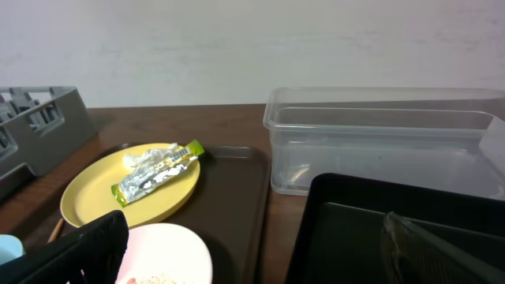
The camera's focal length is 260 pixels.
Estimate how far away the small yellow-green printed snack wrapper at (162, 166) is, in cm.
34.8
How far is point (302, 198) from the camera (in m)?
0.337
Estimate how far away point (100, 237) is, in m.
0.080
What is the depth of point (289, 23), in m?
0.514
